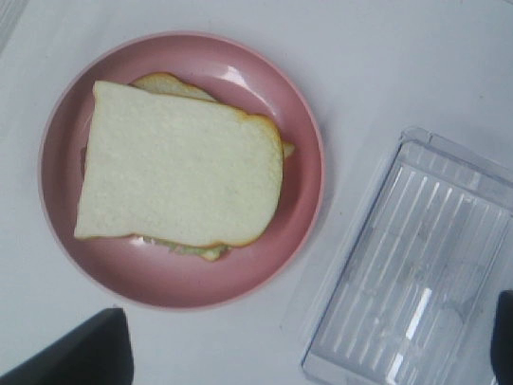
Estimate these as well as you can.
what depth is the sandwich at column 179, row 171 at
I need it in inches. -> 12.9 in
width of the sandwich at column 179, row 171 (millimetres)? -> 134 mm
